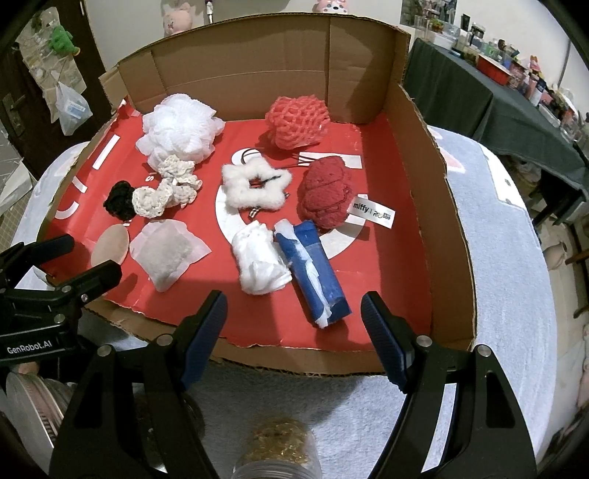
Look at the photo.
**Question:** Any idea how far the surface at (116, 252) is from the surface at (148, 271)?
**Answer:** ~5.8 centimetres.

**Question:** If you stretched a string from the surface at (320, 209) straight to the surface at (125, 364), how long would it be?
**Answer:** ~14.9 centimetres.

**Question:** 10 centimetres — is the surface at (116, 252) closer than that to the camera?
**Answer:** No.

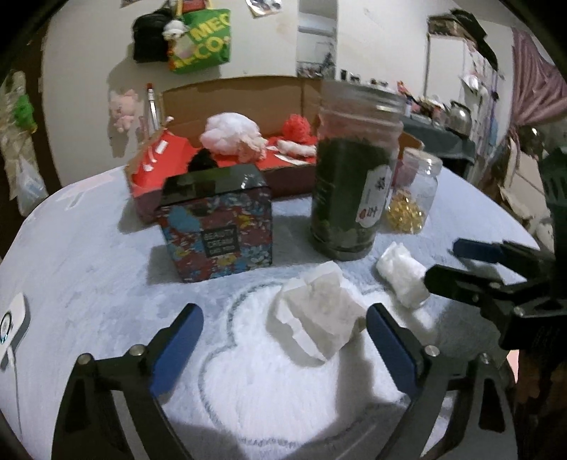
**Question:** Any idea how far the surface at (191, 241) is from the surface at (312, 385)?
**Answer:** ~10.7 centimetres.

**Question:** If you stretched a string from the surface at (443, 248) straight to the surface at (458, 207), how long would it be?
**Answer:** ~13.8 centimetres.

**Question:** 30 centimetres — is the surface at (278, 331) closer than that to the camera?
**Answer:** Yes.

